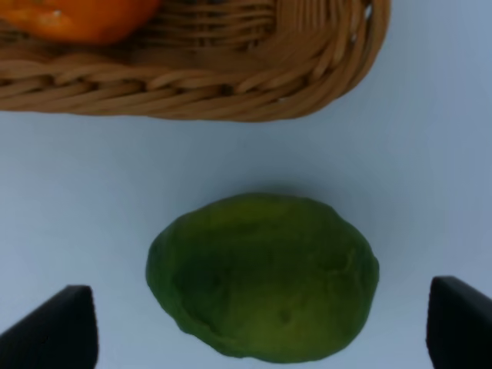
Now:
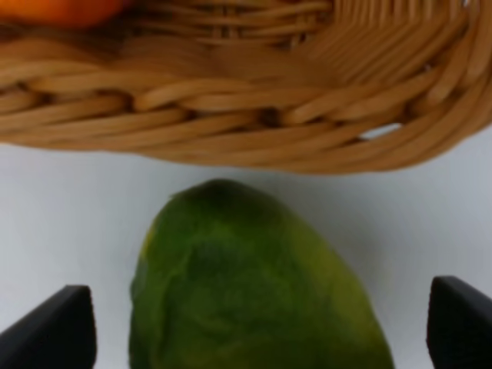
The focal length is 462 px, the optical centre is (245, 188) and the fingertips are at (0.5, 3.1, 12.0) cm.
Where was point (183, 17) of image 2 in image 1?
[174, 34]
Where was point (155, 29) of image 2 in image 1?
[155, 43]
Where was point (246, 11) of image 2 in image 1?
[216, 27]
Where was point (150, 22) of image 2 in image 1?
[151, 39]
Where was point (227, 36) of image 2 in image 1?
[203, 45]
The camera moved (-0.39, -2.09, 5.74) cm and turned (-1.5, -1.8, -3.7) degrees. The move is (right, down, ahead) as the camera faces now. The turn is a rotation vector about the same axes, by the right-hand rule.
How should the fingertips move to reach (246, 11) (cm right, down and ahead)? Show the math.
Match in image 1: (216, 27)
Lens distortion: small
With the camera's turn undone = (216, 27) rotated by (1.5, 1.8, 3.7) degrees = (241, 12)
Shift in x = 241 - 246 = -5 px, too small to triangulate
Depth ≈ 13.3 cm
Right of the camera = (x - centre x) · depth / focal length = (246 - 245) · 13.3 / 462 = 0.0 cm
Down from the camera = (y - centre y) · depth / focal length = (11 - 188) · 13.3 / 462 = -5.1 cm
Offset = (right, down, depth) - fingertips = (0.0, -5.1, 13.3) - (0.5, 3.1, 12.0) = (-0.5, -8.2, 1.3) cm
Between the fingers? no
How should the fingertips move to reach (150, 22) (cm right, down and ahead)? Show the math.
Match in image 1: (151, 39)
Lens distortion: small, but the point shifts too little to triangulate reliably
Depth ≈ 13.3 cm
Right of the camera = (x - centre x) · depth / focal length = (150 - 245) · 13.3 / 462 = -2.7 cm
Down from the camera = (y - centre y) · depth / focal length = (22 - 188) · 13.3 / 462 = -4.8 cm
Offset = (right, down, depth) - fingertips = (-2.7, -4.8, 13.3) - (0.5, 3.1, 12.0) = (-3.2, -7.9, 1.3) cm
Between the fingers? no
